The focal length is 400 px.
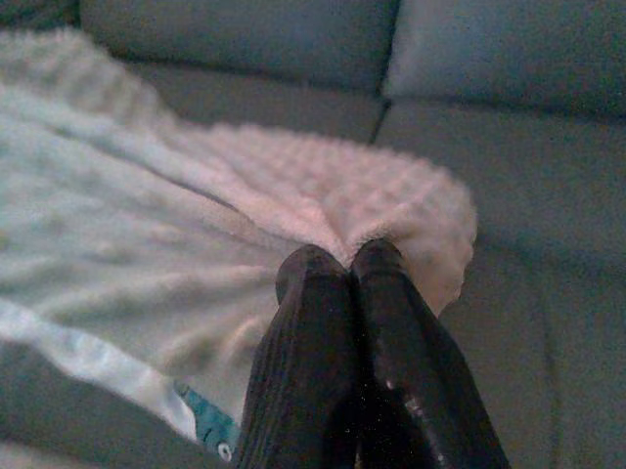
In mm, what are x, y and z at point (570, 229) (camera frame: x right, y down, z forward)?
(223, 0, 339)

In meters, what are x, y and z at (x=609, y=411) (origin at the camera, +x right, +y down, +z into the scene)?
(0.162, 0.100, 0.214)

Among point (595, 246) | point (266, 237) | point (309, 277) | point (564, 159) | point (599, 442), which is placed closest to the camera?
point (309, 277)

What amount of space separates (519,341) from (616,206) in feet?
0.719

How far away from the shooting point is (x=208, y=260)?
4.67 inches

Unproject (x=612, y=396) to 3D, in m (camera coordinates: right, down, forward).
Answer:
(0.168, 0.094, 0.220)

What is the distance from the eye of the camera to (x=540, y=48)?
0.510 meters

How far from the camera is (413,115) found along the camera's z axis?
0.506 meters

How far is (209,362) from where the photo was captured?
0.312 ft

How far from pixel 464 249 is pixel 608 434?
164 mm

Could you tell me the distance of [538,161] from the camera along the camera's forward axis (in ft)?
1.392

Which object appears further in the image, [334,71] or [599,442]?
[334,71]

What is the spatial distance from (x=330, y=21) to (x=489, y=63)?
231 mm

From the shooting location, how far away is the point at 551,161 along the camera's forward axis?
42.6 centimetres

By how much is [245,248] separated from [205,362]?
1.50 inches

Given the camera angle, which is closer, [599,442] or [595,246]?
[599,442]

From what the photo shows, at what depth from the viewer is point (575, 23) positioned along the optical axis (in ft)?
1.621

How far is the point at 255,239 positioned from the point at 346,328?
0.065 metres

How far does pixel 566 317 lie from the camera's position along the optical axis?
261mm

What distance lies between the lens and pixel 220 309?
10.6 cm

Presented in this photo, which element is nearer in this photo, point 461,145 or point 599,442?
point 599,442

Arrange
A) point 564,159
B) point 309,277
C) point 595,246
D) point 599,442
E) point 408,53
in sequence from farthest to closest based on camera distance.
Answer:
point 408,53, point 564,159, point 595,246, point 599,442, point 309,277

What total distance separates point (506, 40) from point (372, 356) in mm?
581
